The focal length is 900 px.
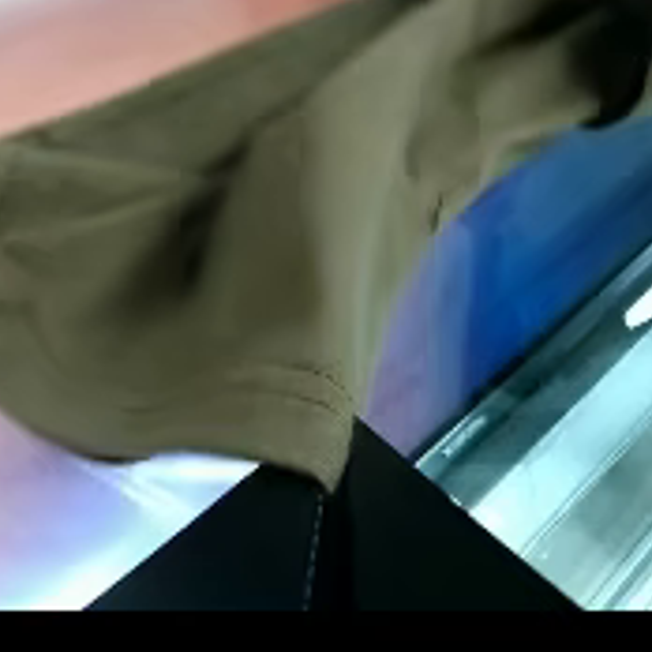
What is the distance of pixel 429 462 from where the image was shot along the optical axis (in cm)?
41.1

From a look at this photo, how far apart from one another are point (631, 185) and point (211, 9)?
10.53 inches

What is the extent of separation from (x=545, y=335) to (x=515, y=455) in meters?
0.067

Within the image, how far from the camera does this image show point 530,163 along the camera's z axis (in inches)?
17.02

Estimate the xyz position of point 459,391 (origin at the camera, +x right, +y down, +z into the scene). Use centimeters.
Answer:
(6.2, 3.1, 42.3)

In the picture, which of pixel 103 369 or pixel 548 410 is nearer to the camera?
pixel 103 369

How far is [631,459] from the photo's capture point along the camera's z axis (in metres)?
0.460

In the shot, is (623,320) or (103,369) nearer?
(103,369)

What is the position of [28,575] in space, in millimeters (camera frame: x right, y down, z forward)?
(-98, 82, 299)

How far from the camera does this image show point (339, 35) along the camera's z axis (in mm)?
340

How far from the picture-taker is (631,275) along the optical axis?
48.2 cm

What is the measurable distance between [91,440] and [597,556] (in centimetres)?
27.1

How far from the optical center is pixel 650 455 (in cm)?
46.9

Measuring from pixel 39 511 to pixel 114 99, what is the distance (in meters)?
0.139

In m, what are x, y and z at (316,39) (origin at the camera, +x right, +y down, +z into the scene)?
(-0.003, -0.107, 0.335)

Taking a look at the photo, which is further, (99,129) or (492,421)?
(492,421)

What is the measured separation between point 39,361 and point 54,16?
0.363ft

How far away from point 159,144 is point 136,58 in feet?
0.096

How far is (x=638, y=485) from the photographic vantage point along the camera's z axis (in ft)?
1.528

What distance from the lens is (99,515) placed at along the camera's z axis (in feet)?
1.025

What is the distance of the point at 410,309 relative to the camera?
399 mm
